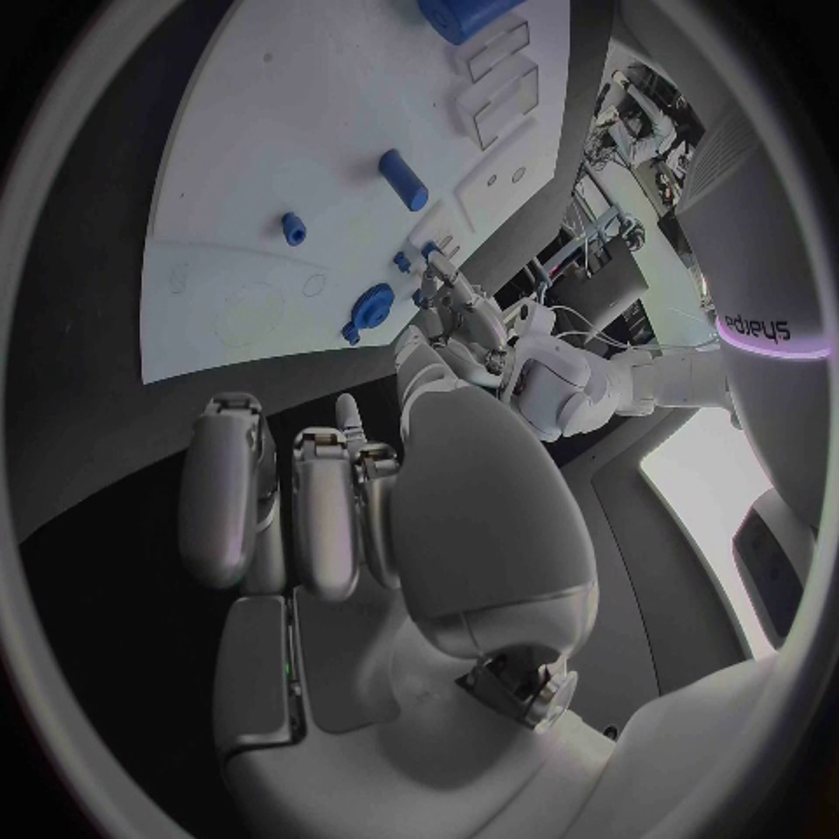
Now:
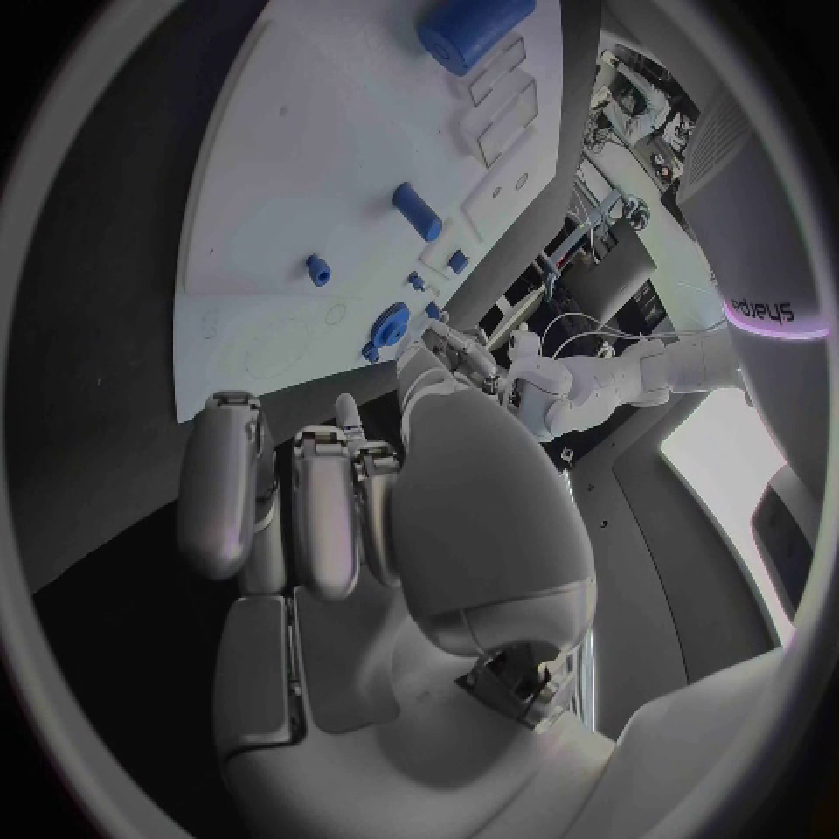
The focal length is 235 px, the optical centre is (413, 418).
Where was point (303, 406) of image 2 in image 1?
[277, 381]
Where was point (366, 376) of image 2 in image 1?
[346, 359]
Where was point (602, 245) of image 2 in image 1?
[595, 260]
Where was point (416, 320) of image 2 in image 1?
[401, 306]
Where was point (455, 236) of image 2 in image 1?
[445, 221]
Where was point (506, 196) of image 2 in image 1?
[501, 187]
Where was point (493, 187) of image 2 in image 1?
[488, 175]
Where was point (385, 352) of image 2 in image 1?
[366, 335]
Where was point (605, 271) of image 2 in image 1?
[597, 286]
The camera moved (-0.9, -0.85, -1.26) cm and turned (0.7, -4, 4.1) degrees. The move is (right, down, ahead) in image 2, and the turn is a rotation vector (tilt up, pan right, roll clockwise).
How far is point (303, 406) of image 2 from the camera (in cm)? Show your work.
Match in image 1: (277, 381)
Lens distortion: too large to triangulate
Estimated depth: about 30.6 cm
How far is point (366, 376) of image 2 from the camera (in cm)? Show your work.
Match in image 1: (346, 359)
Lens distortion: too large to triangulate
Estimated depth: about 40.2 cm
